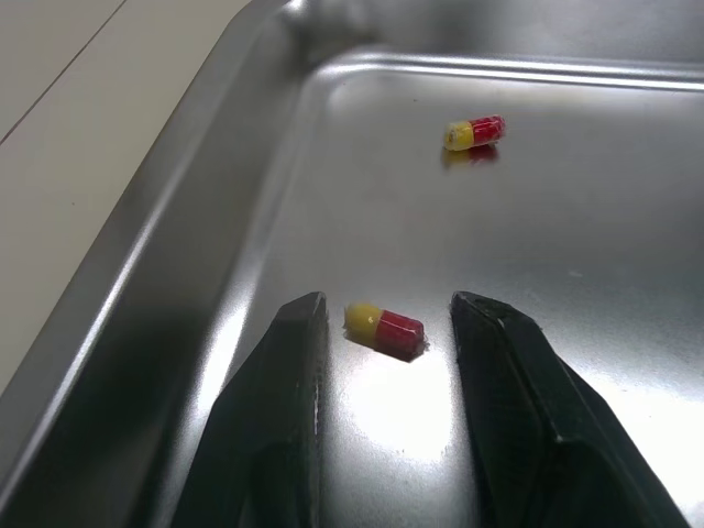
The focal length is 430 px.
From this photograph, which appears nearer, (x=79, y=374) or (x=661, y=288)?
(x=79, y=374)

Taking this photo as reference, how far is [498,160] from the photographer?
0.134 m

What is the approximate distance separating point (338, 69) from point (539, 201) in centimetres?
8.7

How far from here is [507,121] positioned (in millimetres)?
143

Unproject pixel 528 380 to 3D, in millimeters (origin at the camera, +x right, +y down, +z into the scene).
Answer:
(26, 17, 64)

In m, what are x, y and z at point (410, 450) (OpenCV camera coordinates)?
(0.011, 0.039, 0.090)

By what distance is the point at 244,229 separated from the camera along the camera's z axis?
12.2 cm

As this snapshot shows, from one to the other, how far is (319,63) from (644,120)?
11.1 centimetres

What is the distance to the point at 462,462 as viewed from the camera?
88 mm

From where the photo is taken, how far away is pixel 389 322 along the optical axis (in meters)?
0.099

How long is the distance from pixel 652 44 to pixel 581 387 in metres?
0.135

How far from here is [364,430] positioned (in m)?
0.094

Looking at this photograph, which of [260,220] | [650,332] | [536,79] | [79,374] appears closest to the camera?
[79,374]

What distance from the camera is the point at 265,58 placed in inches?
5.56

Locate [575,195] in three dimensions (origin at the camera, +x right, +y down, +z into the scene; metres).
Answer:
(0.063, -0.020, 0.124)

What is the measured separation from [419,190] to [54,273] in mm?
107

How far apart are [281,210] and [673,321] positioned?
0.344 ft

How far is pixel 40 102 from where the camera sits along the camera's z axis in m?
0.174

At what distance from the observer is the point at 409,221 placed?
12.4cm

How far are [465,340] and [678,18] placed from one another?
134 mm

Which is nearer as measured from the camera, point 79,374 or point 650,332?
point 79,374

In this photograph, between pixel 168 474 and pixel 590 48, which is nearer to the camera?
pixel 168 474

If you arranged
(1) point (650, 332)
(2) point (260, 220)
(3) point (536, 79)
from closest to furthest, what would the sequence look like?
(1) point (650, 332), (2) point (260, 220), (3) point (536, 79)
